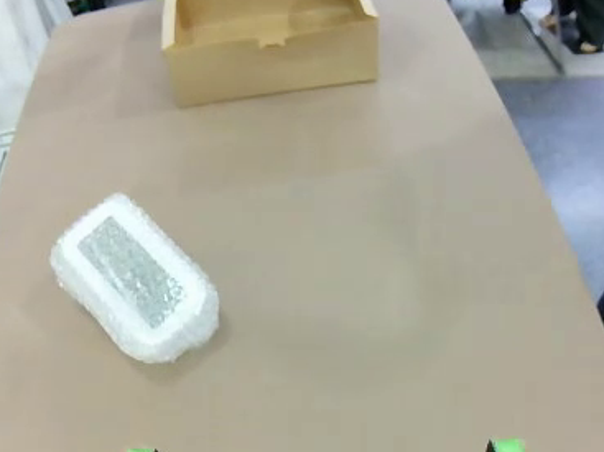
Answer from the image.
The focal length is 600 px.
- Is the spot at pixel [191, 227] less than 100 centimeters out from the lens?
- Yes.
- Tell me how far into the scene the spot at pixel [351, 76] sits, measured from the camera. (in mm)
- About 698 millimeters from the camera.
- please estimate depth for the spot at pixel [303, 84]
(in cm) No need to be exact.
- Close to 70 centimeters.
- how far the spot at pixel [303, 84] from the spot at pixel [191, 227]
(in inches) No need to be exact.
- Estimated: 9 inches.
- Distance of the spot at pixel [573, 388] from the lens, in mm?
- The spot at pixel [573, 388] sits about 444 millimeters away.
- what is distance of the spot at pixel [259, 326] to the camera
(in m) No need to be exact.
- Maybe 0.51 meters.
